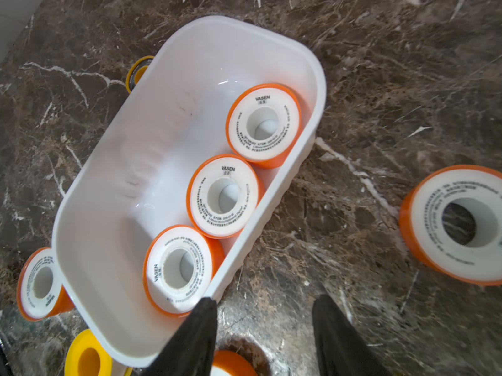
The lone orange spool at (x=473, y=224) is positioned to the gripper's right.
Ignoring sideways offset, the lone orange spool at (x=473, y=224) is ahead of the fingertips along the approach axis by 3 in.
